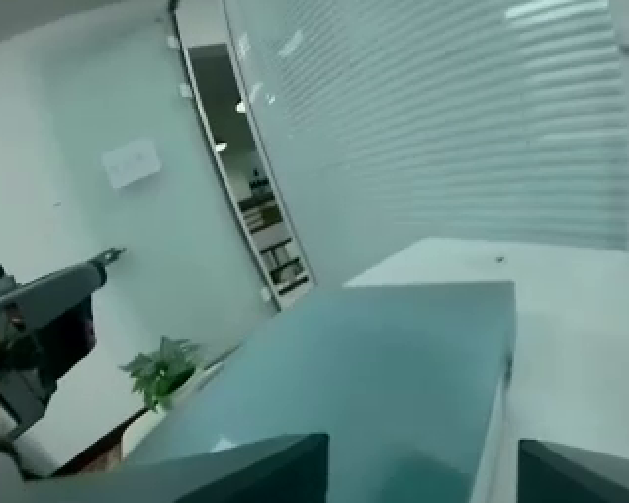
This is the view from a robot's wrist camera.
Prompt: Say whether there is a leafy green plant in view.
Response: Yes, there is a leafy green plant at the lower left.

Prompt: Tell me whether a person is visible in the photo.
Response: No, no person is visible in the photo.

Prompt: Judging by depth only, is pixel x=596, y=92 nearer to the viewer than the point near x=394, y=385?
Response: no

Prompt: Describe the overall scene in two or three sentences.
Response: The tilted view shows a flat, pale blue-green surface in front of the camera, with a white surface beside it and dark gripper fingers at the bottom edge. A leafy green plant and part of a robot arm are on the left. Behind them are a pale wall with a paper on it, window blinds and a narrow opening into another room.

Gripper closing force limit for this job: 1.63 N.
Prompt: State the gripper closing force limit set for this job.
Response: The gripper closing force limit is 1.63 N.

